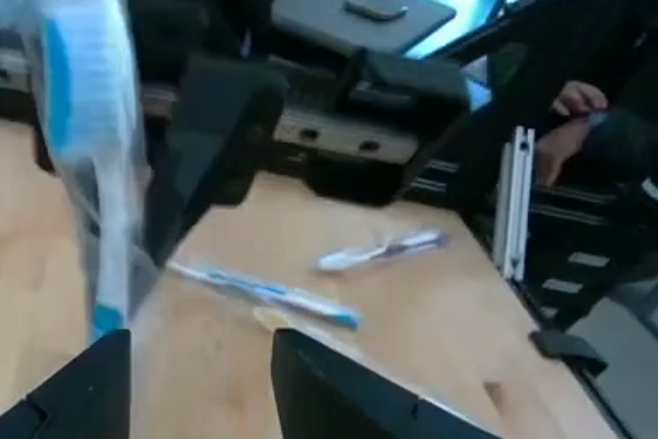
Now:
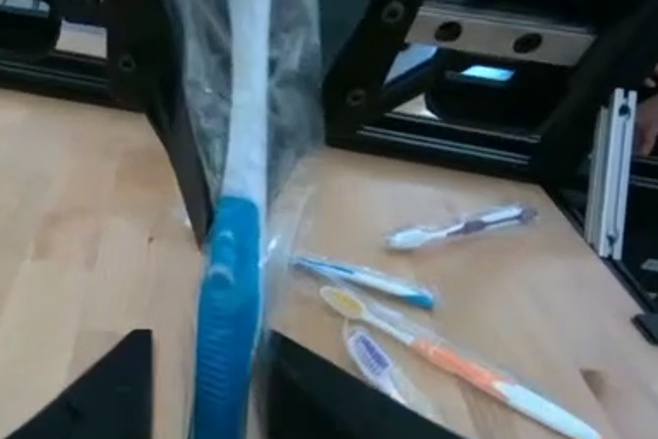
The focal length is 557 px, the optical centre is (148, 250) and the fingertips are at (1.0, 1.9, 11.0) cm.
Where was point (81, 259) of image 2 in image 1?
[27, 280]
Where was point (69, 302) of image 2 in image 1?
[15, 323]
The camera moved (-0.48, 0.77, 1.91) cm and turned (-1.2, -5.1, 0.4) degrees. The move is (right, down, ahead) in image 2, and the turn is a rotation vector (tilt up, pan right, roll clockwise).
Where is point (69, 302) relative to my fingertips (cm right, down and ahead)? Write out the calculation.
In image 1: (15, 323)
Lens distortion: small
Corrected for the turn = (15, 323) rotated by (1.2, 5.1, -0.4) degrees = (67, 311)
Disparity in y = 311 - 302 = 9 px, too small to triangulate
Depth by eye ~ 33.9 cm
Right of the camera = (x - centre x) * depth / focal length = (69 - 148) * 33.9 / 557 = -4.8 cm
Down from the camera = (y - centre y) * depth / focal length = (302 - 250) * 33.9 / 557 = 3.2 cm
Offset = (right, down, depth) - fingertips = (-4.8, 3.2, 33.9) - (1.0, 1.9, 11.0) = (-5.8, 1.3, 22.9) cm
Is that point where the fingertips would close? no
